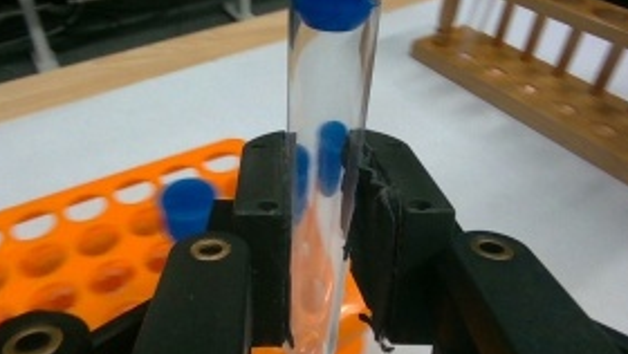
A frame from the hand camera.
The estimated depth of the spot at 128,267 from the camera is 192 mm.
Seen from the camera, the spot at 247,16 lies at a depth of 1868 mm.
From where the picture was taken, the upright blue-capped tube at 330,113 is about 71 mm away.
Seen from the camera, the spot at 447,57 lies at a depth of 405 mm.
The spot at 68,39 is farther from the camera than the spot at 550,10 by 1401 mm.
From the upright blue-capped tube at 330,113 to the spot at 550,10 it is 307 mm.
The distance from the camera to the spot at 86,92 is 403 mm.
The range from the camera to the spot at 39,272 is 189 mm.
